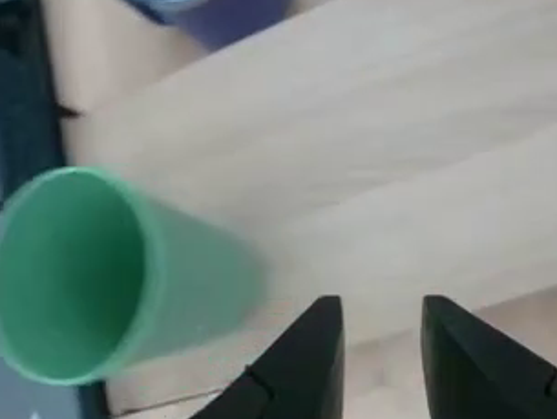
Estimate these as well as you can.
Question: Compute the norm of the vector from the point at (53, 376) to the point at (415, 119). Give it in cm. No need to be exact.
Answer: ~21 centimeters

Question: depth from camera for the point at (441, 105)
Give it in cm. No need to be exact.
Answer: Roughly 31 centimeters.

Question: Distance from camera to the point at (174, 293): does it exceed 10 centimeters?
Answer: yes

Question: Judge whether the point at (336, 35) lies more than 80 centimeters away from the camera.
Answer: no

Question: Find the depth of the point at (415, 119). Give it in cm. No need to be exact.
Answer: Maybe 31 centimeters.

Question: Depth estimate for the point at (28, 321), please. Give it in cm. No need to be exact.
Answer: 25 centimeters or so.

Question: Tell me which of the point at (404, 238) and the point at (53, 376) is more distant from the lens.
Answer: The point at (404, 238), I'd say.

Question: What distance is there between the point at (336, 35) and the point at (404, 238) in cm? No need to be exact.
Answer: Roughly 12 centimeters in a straight line.

